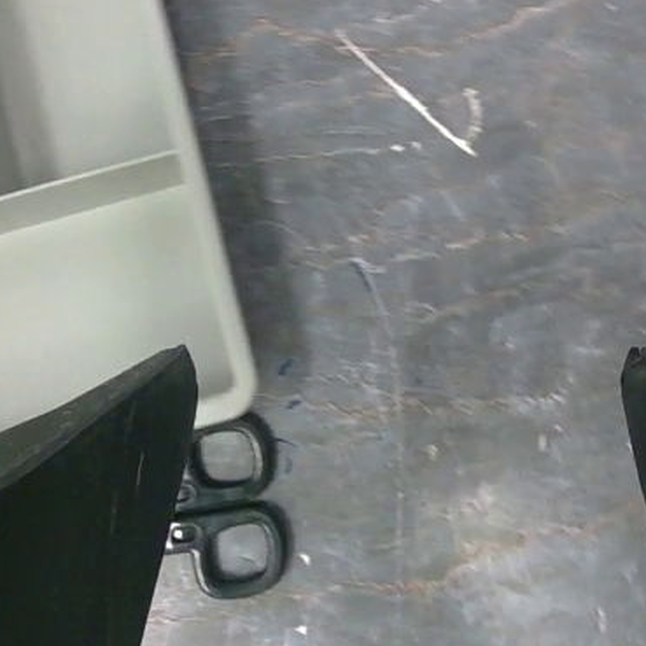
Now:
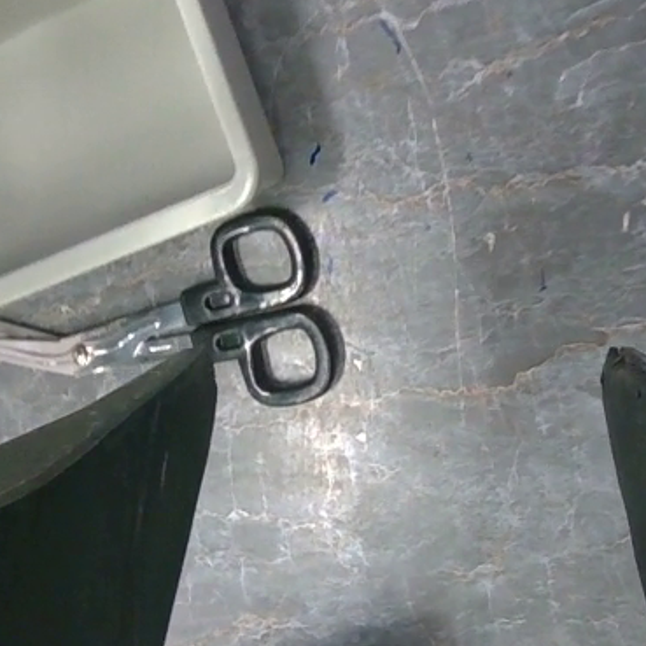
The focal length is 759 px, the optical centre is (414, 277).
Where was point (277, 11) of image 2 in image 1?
[264, 244]
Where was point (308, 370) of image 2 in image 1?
[258, 563]
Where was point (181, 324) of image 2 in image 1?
hidden
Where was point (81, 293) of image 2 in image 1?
hidden
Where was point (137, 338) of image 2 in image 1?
hidden
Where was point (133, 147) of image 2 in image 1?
[110, 345]
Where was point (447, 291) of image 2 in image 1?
[392, 494]
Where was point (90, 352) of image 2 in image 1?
hidden
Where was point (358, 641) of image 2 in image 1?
out of view
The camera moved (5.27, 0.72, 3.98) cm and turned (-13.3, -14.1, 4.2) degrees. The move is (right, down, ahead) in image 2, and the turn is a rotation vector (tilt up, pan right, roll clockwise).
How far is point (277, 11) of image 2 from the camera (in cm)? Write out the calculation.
Match in image 1: (264, 244)
Lens distortion: small
Corrected for the turn = (264, 244) rotated by (13.3, 14.1, -4.2) degrees = (443, 69)
Parallax in x = 443 − 277 = 166 px
Pixels from centre = 443 − 414 = 29 px
Depth = (focal length × move right − pixels from centre × move ahead) ÷ parallax = (759 × 5.27 − 29 × 3.98) ÷ 166 = (3999.93 − 115.42) ÷ 166 = 3884.51 ÷ 166 = 23.4 cm
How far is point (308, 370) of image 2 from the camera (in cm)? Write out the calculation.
Match in image 1: (258, 563)
Lens distortion: small
Corrected for the turn = (258, 563) rotated by (13.3, 14.1, -4.2) degrees = (465, 374)
Parallax in x = 465 − 308 = 157 px
Pixels from centre = 465 − 414 = 51 px
Depth = (focal length × move right − pixels from centre × move ahead) ÷ parallax = (759 × 5.27 − 51 × 3.98) ÷ 157 = (3999.93 − 202.98) ÷ 157 = 3796.95 ÷ 157 = 24.2 cm
